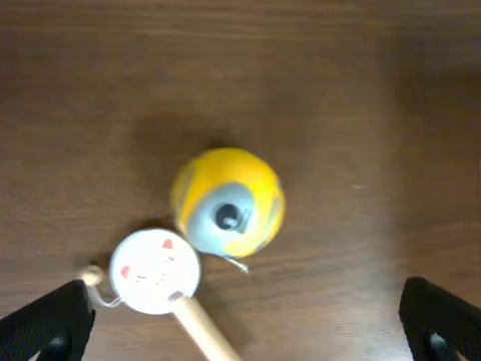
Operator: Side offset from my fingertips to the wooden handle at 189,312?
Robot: Just about 3 centimetres left.
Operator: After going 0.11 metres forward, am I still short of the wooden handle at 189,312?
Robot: no
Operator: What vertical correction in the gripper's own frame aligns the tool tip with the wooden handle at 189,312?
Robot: It's 8 centimetres down.
